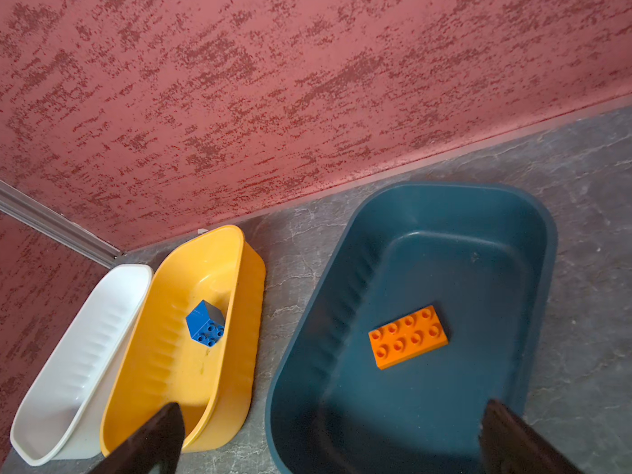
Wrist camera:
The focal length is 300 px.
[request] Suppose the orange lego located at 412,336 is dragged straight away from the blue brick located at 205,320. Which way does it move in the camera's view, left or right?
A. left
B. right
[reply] B.
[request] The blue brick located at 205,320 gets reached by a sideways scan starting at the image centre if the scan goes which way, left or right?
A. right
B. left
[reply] B.
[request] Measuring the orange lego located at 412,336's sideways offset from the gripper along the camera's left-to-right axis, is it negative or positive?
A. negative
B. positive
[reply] B.
